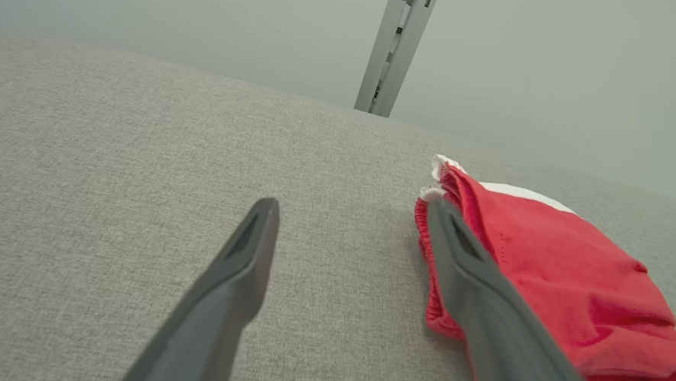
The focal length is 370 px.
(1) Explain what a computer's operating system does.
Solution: It manages the computer's hardware and lets other programs run and share its resources.
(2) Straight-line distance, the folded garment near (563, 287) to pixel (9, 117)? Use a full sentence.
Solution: The segment joining the folded garment near (563, 287) and pixel (9, 117) has a length of 36.8 cm.
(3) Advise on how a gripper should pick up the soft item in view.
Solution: Pinch a raised edge or fold of the cloth gently between the fingers and lift slowly so it doesn't slip or bunch up.
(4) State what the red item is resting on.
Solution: A grey, fabric-like surface.
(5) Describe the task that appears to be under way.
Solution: The gripper seems to be handling or folding a piece of cloth on a flat surface.
